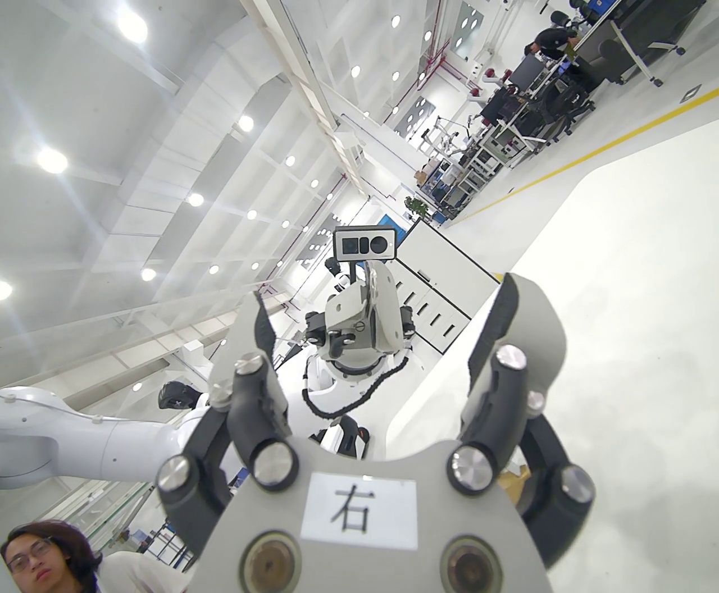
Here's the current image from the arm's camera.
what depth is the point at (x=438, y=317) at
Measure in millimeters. 2197
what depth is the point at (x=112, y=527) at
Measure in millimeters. 3624
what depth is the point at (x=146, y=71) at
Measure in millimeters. 2238
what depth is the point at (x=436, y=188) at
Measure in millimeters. 5505
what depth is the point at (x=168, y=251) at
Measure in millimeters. 3860
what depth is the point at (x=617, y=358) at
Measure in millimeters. 205
